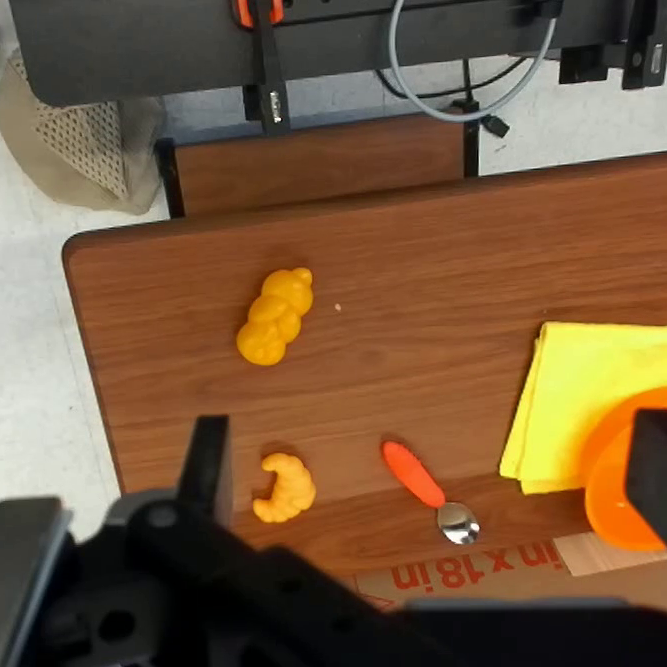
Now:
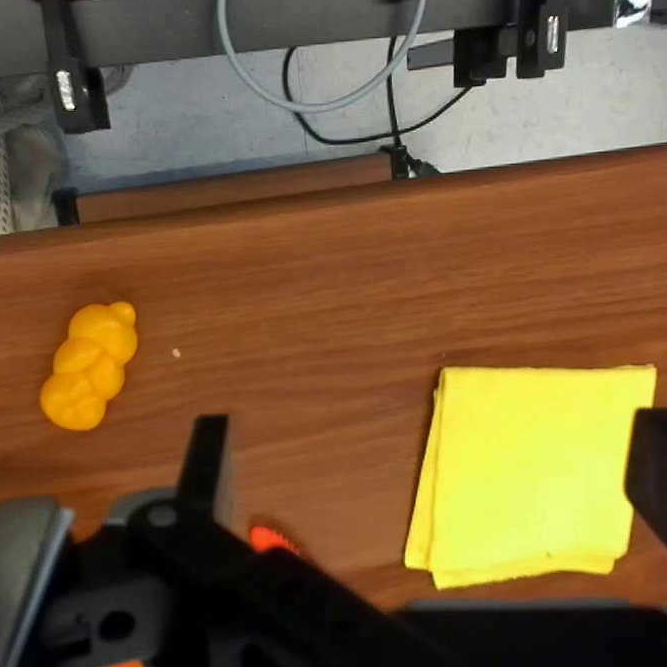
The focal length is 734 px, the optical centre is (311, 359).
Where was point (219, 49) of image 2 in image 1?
[385, 65]
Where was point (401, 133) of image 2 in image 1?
[473, 88]
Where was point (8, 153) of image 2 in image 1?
[118, 108]
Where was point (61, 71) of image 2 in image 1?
[273, 92]
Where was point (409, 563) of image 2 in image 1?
[503, 474]
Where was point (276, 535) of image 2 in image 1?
[402, 449]
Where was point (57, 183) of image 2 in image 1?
[158, 134]
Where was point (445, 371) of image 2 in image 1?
[546, 325]
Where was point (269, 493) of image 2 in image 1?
[398, 417]
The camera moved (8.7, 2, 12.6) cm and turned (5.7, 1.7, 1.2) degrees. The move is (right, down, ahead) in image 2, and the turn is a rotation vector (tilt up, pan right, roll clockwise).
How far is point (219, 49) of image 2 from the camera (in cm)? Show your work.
Match in image 1: (385, 65)
Lens distortion: small
Without the rotation = (385, 65) rotated by (-5.7, -1.7, -1.2) degrees = (356, 146)
Disparity in x = 356 − 219 = 137 px
Pixels from centre = 356 − 311 = 45 px
Depth = (focal length × move right − pixels from centre × move ahead) ÷ disparity = (734 × 8.7 − 45 × 12.6) ÷ 137 = (6385.8 − 567) ÷ 137 = 5818.8 ÷ 137 = 42.5 cm
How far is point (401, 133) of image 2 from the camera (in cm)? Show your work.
Match in image 1: (473, 88)
Lens distortion: small
Without the rotation = (473, 88) rotated by (-5.7, -1.7, -1.2) degrees = (441, 167)
Disparity in x = 441 − 401 = 40 px
Pixels from centre = 441 − 311 = 130 px
Depth = (focal length × move right − pixels from centre × move ahead) ÷ disparity = (734 × 8.7 − 130 × 12.6) ÷ 40 = (6385.8 − 1638) ÷ 40 = 4747.8 ÷ 40 = 118.7 cm
